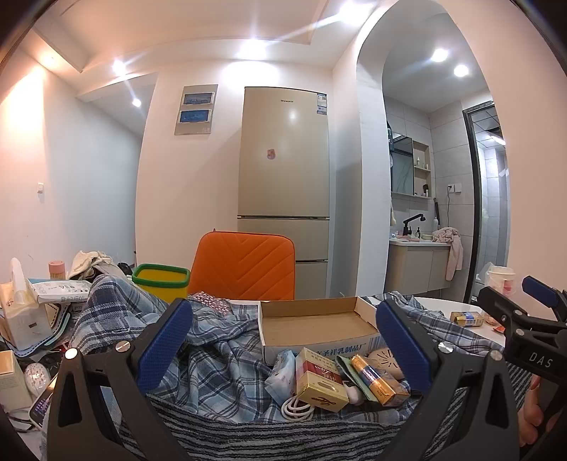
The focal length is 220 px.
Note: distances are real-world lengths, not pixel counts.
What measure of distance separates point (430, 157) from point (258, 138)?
1.872 m

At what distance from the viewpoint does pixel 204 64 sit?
1.447 metres

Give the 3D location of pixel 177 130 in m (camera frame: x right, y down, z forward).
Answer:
(-0.866, -0.873, 1.492)

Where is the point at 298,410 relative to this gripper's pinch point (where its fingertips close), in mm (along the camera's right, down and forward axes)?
(18, 153, 49)

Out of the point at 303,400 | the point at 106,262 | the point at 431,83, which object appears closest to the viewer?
the point at 303,400

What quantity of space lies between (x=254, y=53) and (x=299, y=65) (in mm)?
438

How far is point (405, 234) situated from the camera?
1.801m

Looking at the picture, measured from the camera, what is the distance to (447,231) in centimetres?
150.2

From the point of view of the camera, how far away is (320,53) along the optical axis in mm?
1394

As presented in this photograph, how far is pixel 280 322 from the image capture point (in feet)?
1.441

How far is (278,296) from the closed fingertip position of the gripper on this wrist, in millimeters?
501

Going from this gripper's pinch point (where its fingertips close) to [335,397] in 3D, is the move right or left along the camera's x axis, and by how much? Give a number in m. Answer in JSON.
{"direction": "right", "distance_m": 0.056}

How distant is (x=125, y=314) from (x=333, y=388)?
0.728 feet

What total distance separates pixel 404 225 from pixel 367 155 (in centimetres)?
88.6

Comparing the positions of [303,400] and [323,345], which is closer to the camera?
[303,400]

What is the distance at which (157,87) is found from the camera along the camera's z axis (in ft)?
4.622

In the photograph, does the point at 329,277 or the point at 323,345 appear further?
the point at 329,277

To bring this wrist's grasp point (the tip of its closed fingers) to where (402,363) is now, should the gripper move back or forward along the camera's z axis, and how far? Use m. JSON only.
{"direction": "back", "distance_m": 0.060}

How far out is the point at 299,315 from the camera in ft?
1.550

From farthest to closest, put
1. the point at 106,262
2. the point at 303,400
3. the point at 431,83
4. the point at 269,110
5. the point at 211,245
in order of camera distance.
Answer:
the point at 431,83
the point at 269,110
the point at 211,245
the point at 106,262
the point at 303,400

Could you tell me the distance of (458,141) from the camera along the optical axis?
4.840 ft

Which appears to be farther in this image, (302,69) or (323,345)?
(302,69)

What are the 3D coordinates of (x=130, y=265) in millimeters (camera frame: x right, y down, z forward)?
(-2377, 450, 2789)

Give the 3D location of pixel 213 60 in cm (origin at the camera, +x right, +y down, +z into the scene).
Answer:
(-64.5, -164.2, 145.3)

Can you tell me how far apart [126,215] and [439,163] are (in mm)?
4178

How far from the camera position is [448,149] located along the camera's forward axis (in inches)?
63.75

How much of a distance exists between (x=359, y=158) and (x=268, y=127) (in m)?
0.638
